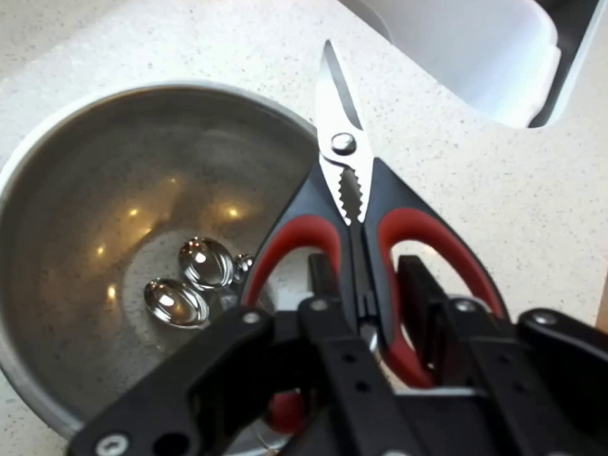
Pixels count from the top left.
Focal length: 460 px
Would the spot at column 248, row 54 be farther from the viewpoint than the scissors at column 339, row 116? yes
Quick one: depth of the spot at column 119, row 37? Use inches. 13.1 in
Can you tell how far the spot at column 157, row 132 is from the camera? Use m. 0.259 m
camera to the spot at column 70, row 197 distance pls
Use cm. 23.4 cm
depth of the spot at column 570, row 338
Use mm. 113 mm
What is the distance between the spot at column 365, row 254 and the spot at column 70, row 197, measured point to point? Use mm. 163 mm
